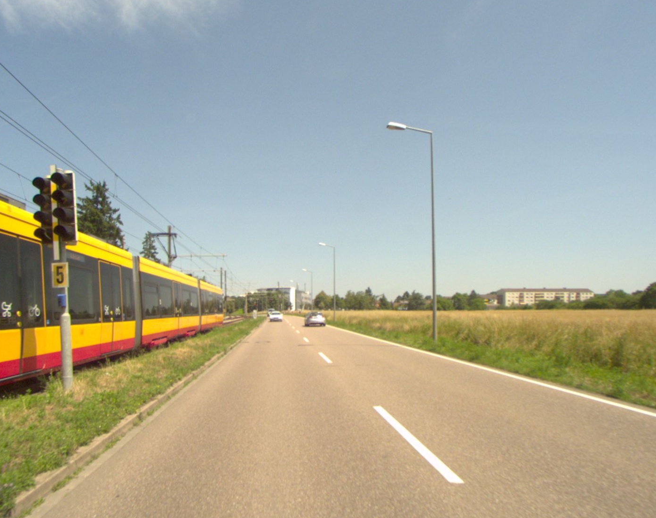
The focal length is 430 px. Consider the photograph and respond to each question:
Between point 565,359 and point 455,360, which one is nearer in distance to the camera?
point 565,359

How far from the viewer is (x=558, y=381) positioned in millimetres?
9095

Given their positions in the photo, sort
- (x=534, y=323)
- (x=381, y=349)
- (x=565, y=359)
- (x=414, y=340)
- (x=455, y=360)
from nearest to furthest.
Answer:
(x=565, y=359) → (x=455, y=360) → (x=534, y=323) → (x=381, y=349) → (x=414, y=340)

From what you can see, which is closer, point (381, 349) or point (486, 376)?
point (486, 376)

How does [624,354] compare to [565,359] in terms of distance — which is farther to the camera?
[565,359]

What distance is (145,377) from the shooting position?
854 centimetres

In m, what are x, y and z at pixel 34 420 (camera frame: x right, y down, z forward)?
(-3.84, 2.08, 4.90)

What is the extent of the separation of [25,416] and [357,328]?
26627 millimetres

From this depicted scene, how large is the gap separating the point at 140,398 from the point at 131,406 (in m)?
0.53

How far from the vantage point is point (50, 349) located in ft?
24.5

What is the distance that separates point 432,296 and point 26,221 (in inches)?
544

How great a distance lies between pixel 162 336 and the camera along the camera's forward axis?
15.4 meters

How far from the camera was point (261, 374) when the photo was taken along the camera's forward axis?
432 inches

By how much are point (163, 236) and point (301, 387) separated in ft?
50.5

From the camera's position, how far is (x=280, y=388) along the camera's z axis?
8.83m

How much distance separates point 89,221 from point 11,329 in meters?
72.5

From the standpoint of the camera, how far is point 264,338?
82.6 feet

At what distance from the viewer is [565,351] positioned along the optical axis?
37.7 ft

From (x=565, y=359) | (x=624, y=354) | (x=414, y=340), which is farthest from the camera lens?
(x=414, y=340)

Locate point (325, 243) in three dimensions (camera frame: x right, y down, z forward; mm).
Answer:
(-693, -1470, 47169)

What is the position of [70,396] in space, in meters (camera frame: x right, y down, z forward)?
(-4.36, 2.29, 6.49)

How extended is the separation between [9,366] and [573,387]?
1014 centimetres

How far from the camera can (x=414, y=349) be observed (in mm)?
16870
